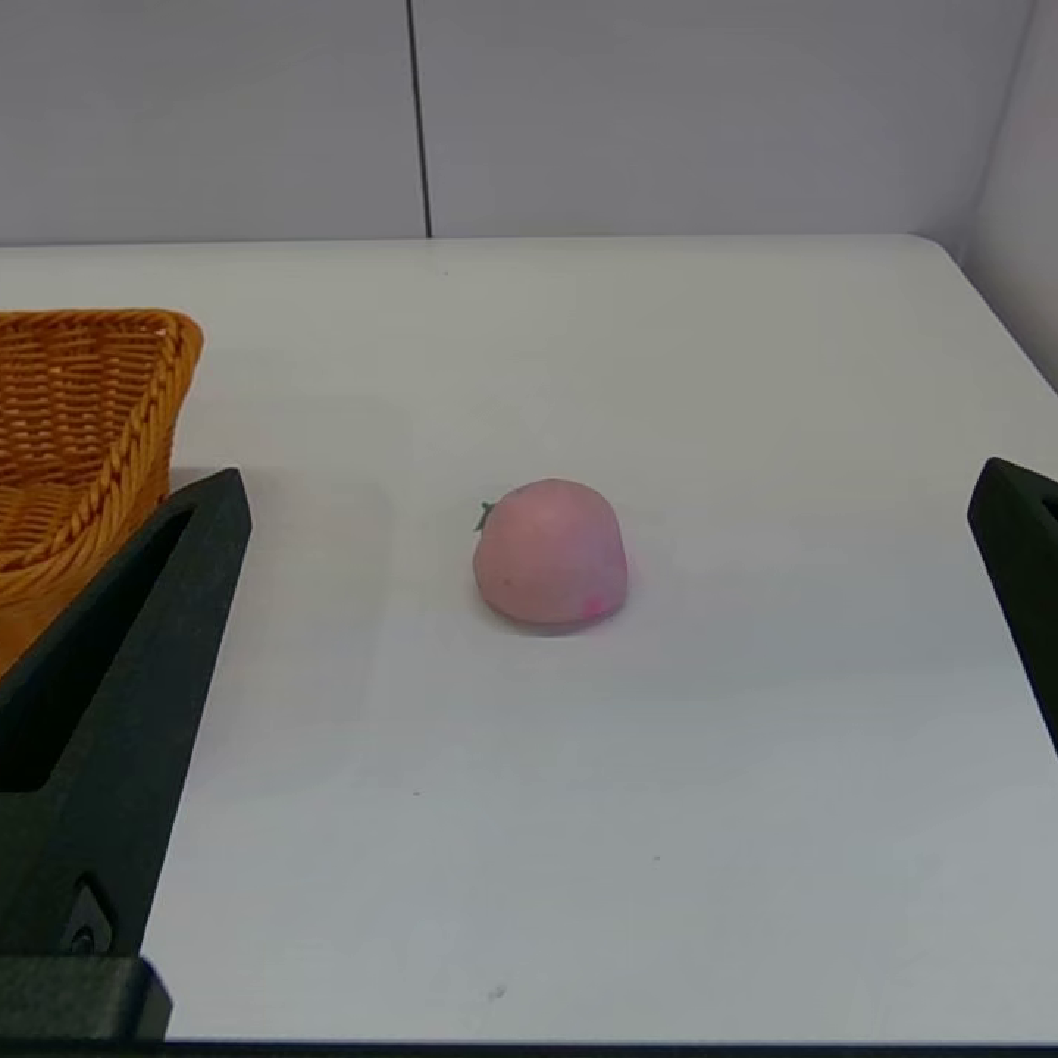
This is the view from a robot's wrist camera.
the peach distance to camera: 34.0 centimetres.
the peach physical width: 5.5 centimetres.
